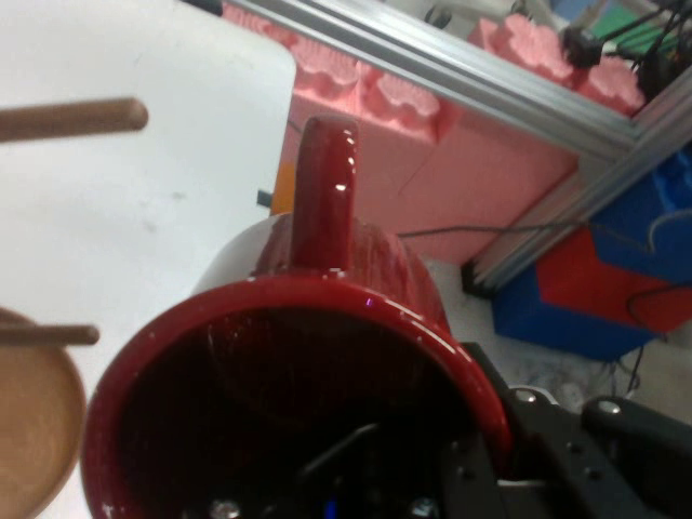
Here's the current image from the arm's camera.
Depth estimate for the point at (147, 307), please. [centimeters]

47.1 centimeters.

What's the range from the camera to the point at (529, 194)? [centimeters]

123.9 centimeters.

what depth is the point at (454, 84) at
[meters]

0.976 meters.

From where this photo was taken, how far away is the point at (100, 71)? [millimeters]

568 millimeters.

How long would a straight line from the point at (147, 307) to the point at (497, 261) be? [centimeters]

99.2 centimeters.

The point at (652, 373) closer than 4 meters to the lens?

Yes.

